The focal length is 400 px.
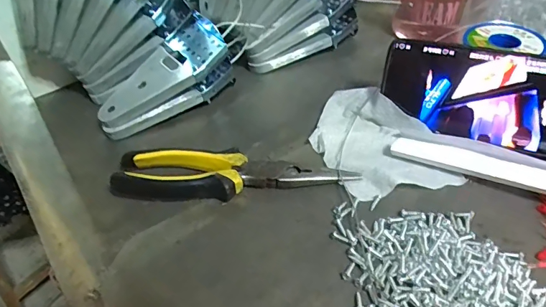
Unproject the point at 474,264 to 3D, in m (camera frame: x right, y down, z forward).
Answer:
(0.125, 0.069, 0.251)

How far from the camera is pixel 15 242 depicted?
1150mm

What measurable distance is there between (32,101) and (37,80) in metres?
0.033

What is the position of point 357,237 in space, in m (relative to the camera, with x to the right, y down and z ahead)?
(0.058, 0.058, 0.280)

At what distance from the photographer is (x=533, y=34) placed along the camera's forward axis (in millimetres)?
356

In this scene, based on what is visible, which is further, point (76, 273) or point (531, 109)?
point (531, 109)

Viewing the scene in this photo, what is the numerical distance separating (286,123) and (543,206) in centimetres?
21.6

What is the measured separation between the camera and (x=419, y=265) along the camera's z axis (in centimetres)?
25.8

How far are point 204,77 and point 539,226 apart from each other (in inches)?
11.84

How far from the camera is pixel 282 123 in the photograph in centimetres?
38.6

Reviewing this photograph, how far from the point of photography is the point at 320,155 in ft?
1.134

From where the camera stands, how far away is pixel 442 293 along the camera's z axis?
0.246 meters

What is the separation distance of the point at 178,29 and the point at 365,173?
0.254 meters

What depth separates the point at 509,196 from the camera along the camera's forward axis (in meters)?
0.302

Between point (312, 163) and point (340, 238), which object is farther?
point (312, 163)

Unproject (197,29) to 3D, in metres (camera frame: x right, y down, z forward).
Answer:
(-0.077, -0.126, 0.412)

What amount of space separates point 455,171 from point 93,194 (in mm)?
292

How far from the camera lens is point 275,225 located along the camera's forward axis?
11.53 inches

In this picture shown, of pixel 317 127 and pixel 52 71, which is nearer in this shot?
pixel 317 127

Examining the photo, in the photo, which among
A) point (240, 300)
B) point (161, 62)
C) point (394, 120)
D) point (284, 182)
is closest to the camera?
point (240, 300)

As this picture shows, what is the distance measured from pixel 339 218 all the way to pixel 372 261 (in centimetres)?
4.1

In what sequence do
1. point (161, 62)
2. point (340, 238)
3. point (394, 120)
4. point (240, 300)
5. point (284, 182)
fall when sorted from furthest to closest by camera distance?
point (161, 62)
point (394, 120)
point (284, 182)
point (340, 238)
point (240, 300)

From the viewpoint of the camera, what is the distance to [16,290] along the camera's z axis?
3.012 feet
